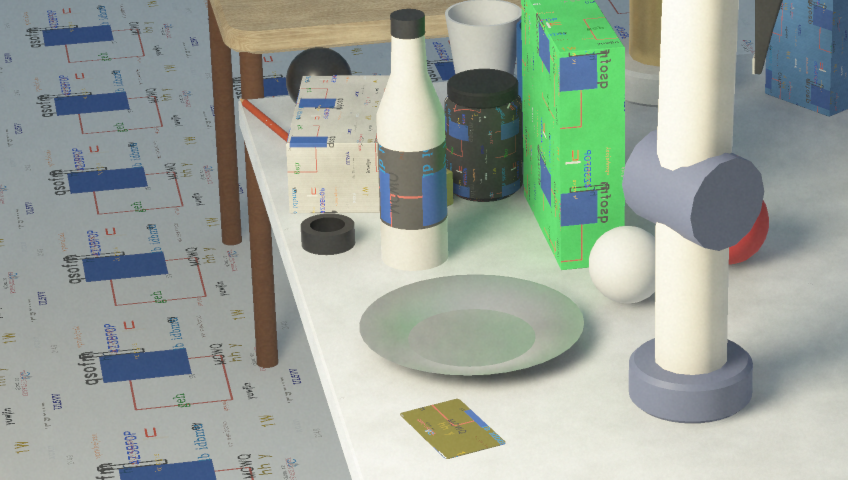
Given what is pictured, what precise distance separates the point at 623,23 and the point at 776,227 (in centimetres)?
221.9

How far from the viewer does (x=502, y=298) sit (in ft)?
8.452

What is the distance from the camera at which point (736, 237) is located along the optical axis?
2335mm

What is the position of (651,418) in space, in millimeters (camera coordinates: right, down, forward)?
(182, 143, 2393)

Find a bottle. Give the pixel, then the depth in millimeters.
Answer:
[411, 154], 2606 millimeters

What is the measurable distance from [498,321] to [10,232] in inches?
70.84

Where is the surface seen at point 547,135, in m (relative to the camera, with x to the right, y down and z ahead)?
(0.109, -0.093, 2.648)

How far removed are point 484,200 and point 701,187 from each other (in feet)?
1.679

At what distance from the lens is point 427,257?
8.696 ft

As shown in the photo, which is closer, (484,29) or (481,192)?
(481,192)

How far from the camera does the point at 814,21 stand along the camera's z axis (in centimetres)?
292.2

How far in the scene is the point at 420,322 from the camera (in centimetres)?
255.1

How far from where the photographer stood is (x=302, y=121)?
2789 millimetres

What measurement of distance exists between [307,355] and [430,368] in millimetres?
1415

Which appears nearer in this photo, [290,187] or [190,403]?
[290,187]

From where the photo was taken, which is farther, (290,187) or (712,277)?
(290,187)

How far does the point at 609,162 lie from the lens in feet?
8.562

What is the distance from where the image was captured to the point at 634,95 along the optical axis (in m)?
2.981
